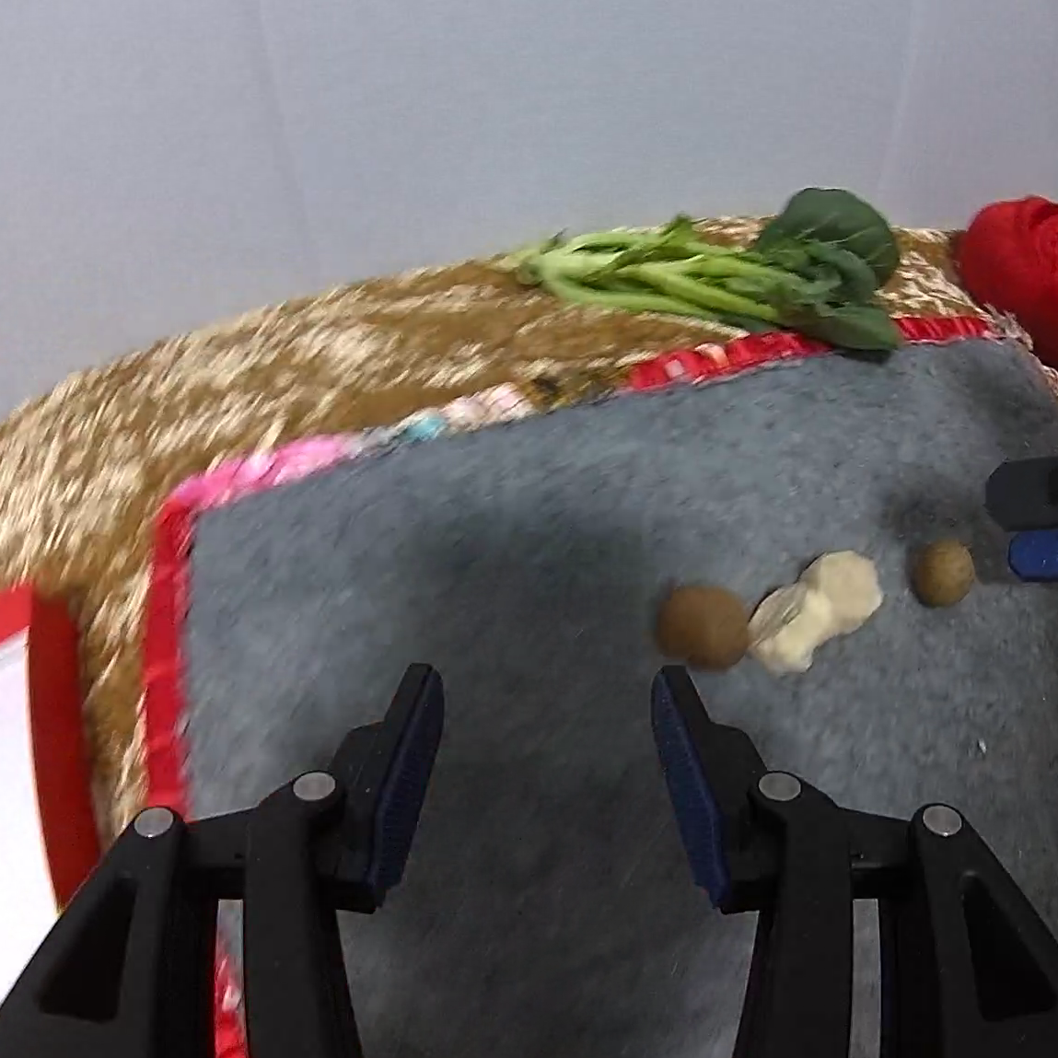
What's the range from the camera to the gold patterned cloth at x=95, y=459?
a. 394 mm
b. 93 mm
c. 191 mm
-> c.
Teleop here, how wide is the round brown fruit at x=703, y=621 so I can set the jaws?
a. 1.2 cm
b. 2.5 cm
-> b.
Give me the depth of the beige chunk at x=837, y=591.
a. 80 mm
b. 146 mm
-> b.
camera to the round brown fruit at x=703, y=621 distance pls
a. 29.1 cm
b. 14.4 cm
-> b.
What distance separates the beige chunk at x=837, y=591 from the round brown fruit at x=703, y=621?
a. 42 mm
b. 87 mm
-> a.
